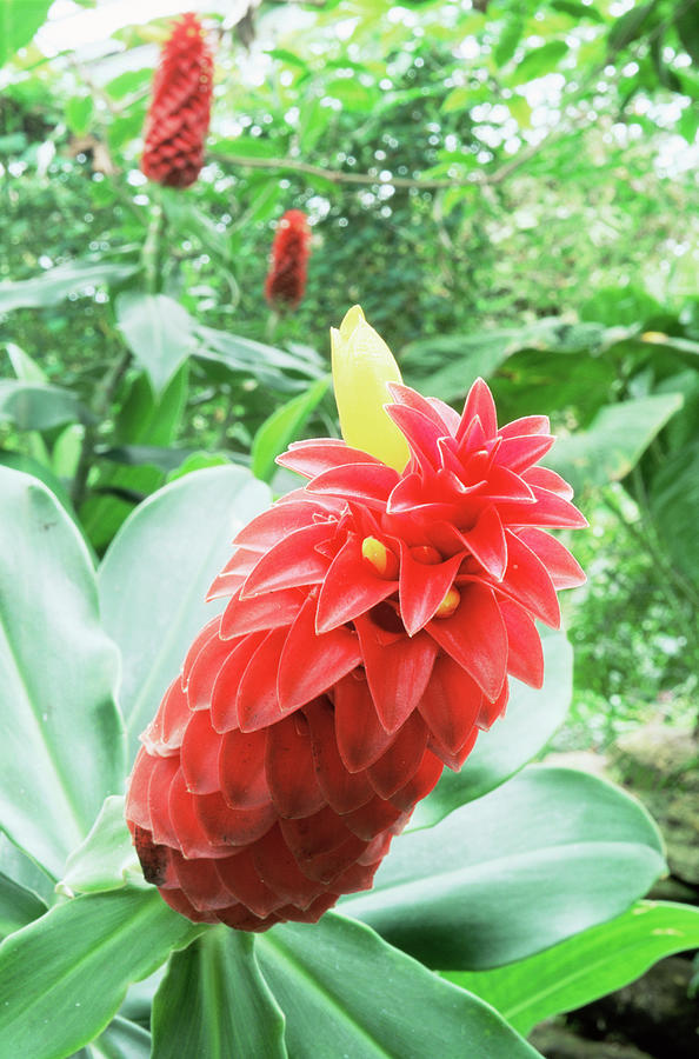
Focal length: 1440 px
| the blurred red ginger cone at pixel column 352, row 651 width, estimated (mm) | 75 |
| the distant red inflorescence at pixel column 179, row 107 longest visible dimension (mm) | 114 |
| nearer item, the distant red inflorescence at pixel column 179, row 107 vs the blurred red ginger cone at pixel column 352, row 651 | blurred red ginger cone |
| the blurred red ginger cone at pixel column 352, row 651 long side (mm) | 146 |
